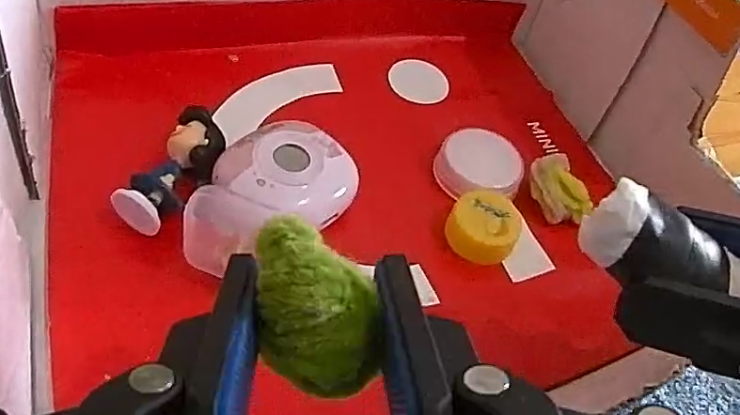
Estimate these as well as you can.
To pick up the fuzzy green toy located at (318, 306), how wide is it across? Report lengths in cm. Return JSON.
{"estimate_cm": 2.3}
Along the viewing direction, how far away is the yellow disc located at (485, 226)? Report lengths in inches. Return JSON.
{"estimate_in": 8.5}
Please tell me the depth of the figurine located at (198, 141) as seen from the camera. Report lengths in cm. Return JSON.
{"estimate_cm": 21.4}
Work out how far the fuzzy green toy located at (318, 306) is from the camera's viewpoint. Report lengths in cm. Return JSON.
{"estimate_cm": 10.0}
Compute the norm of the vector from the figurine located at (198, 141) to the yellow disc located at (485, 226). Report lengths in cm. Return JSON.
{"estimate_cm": 11.5}
